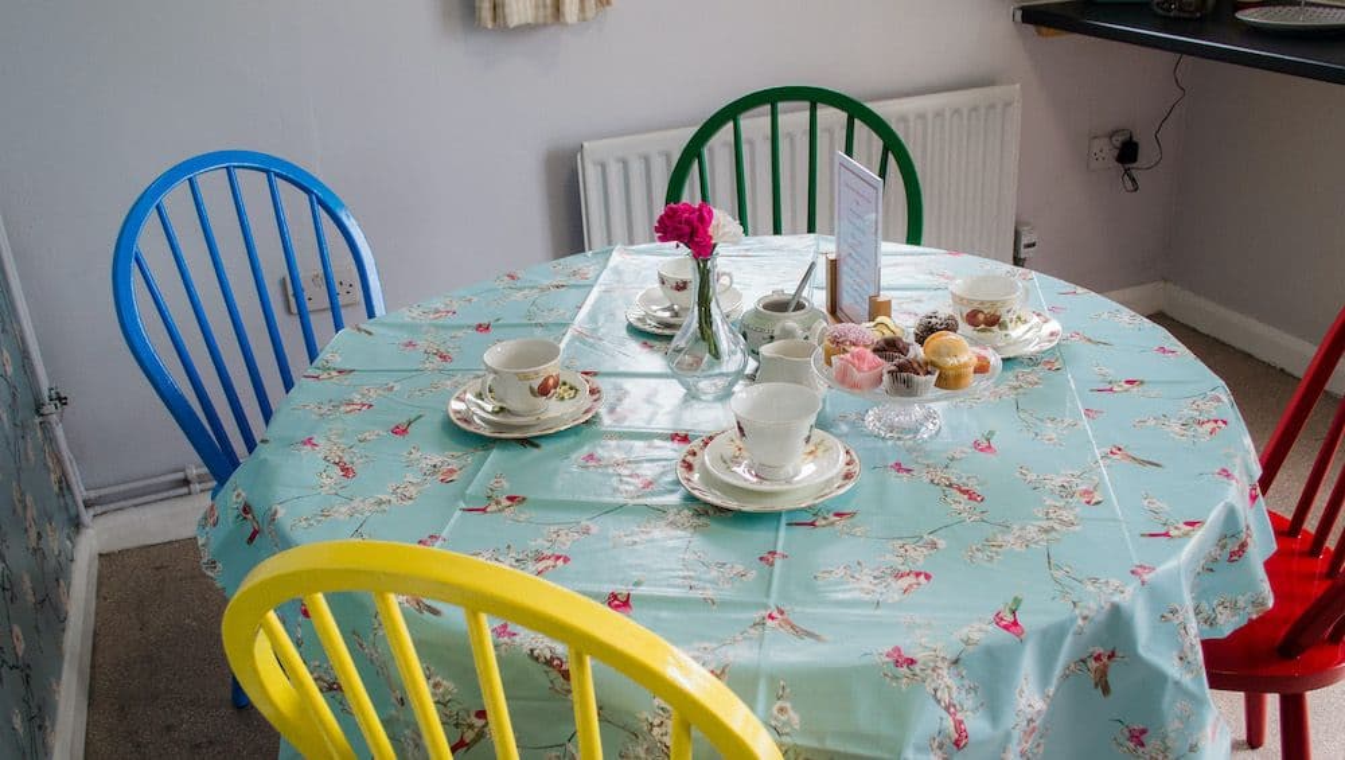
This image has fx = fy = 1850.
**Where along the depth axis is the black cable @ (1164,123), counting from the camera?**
3.41 m

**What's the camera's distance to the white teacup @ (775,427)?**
1.70 m

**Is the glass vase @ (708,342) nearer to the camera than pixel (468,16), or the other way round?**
The glass vase @ (708,342)

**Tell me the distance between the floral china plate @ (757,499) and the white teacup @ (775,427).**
0.08 m

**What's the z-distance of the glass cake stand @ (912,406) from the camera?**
1.88 m

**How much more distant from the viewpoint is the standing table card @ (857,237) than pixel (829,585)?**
0.36 m

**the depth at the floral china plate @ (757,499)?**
1.73 m

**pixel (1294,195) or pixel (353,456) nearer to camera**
Pixel (353,456)

